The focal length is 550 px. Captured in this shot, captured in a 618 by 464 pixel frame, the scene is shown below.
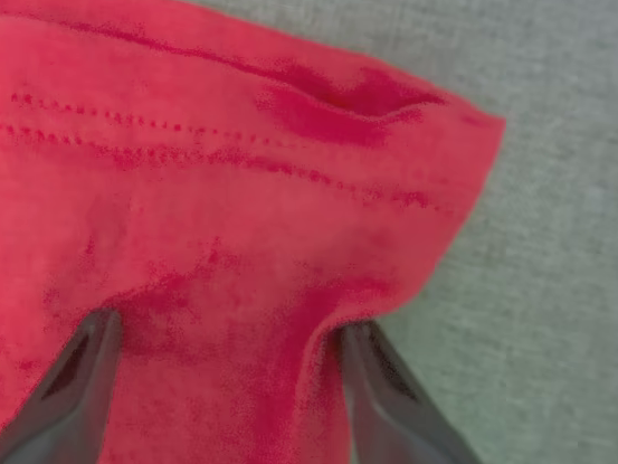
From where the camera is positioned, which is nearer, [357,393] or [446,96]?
[357,393]

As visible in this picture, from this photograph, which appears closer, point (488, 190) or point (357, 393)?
point (357, 393)

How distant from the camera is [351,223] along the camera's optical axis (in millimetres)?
115

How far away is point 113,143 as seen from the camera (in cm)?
11.3

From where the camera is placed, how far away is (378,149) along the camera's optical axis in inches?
4.57

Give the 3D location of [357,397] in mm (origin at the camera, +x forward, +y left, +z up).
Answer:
(95, -8, -29)

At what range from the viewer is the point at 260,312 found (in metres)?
0.12

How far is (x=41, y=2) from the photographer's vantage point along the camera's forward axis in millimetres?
111

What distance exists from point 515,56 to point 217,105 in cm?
6.1

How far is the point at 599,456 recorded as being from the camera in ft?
0.40

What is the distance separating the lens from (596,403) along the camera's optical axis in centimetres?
12.2

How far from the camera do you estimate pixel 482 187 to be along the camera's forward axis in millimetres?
119

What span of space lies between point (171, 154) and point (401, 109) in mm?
48

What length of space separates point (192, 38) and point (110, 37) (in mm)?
17

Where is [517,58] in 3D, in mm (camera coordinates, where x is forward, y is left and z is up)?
(121, -41, 34)

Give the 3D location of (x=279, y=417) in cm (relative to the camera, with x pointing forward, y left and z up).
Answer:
(11.5, 0.6, -4.0)

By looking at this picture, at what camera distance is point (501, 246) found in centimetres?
12.1

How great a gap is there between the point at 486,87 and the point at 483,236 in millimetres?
30

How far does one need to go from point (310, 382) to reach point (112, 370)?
1.64 inches
